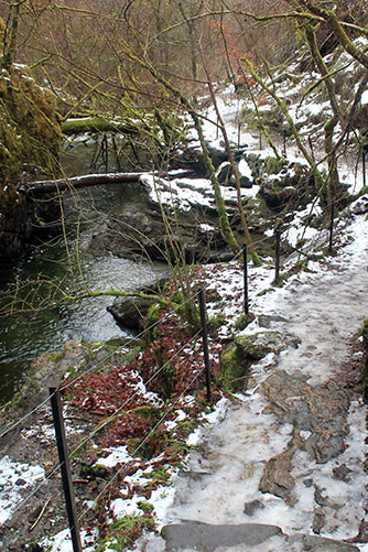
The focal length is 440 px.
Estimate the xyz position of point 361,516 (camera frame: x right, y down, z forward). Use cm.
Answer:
(133, 180, 317)

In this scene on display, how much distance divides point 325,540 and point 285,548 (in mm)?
284

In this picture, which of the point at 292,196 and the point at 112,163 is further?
the point at 112,163

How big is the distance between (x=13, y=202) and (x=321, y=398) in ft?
32.0

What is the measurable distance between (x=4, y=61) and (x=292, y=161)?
9.00 meters

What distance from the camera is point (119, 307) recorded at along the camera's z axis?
9547 millimetres

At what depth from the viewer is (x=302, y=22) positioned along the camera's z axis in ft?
25.0

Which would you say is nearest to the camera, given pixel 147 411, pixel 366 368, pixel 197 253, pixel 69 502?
pixel 69 502

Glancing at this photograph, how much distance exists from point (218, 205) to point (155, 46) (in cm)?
667

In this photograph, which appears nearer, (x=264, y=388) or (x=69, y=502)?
(x=69, y=502)

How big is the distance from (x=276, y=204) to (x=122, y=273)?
5.60m

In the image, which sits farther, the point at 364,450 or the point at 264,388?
the point at 264,388

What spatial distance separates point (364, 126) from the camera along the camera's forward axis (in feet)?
49.6

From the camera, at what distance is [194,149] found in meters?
19.0

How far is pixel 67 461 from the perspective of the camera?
8.86 ft

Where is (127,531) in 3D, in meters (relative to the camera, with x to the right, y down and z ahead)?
(-0.42, 1.91, 3.20)

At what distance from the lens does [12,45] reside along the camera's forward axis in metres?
12.7

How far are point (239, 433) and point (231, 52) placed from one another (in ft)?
36.1

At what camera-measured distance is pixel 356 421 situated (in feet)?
13.9

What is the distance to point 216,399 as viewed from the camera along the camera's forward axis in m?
4.94

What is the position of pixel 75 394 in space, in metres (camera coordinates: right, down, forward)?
(-1.66, 1.83, 6.70)

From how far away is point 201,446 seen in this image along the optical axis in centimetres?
422

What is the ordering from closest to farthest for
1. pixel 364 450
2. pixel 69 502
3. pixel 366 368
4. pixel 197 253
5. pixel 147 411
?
1. pixel 69 502
2. pixel 364 450
3. pixel 366 368
4. pixel 147 411
5. pixel 197 253
